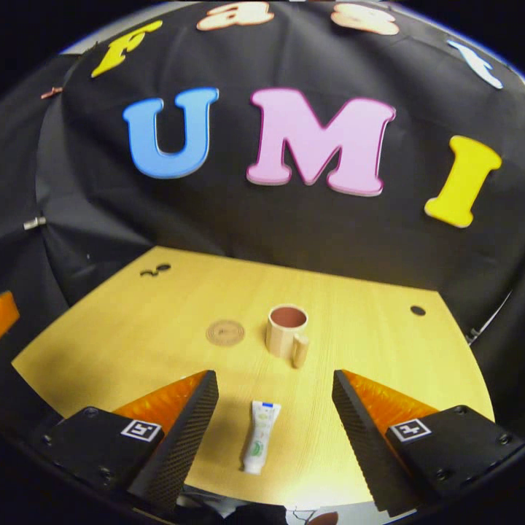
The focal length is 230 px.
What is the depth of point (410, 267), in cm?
66.7
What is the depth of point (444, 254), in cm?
60.6
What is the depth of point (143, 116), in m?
0.470
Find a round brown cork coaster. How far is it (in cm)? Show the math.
Position in the image: (225, 332)
Opposite edges: (205, 333), (245, 333)
Size in the image = 245 - 205 = 40 px
Real size ≈ 9.3 cm
Depth = focal length * real size / size in the image = 230 * 9.3 / 40 = 53.5 cm
